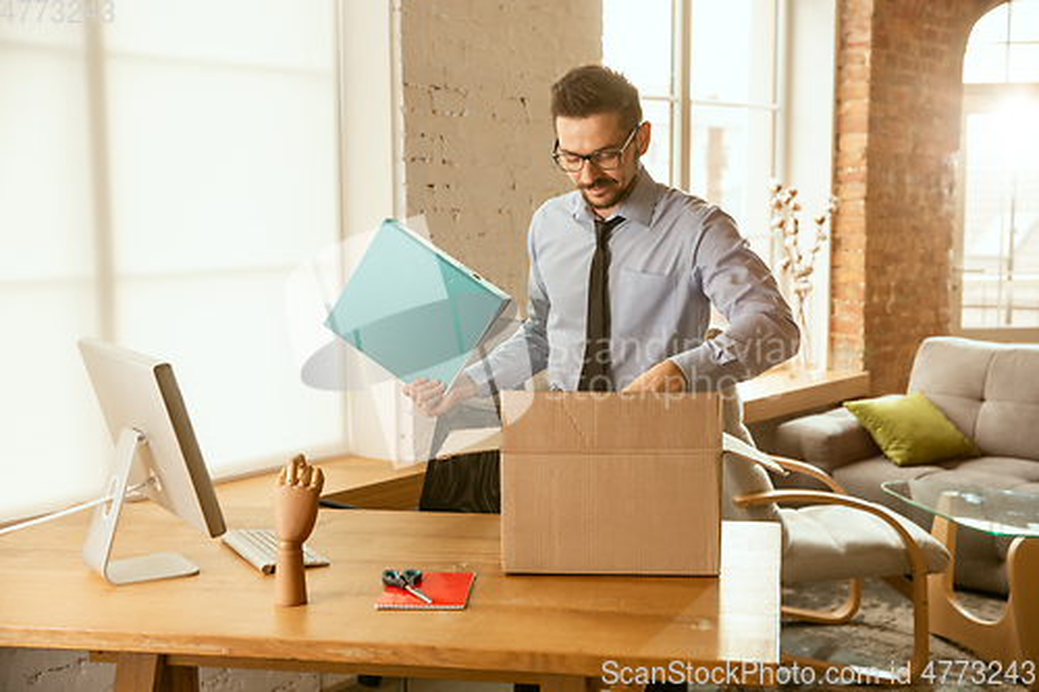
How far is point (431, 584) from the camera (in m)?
1.577
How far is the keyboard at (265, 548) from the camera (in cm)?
183.0
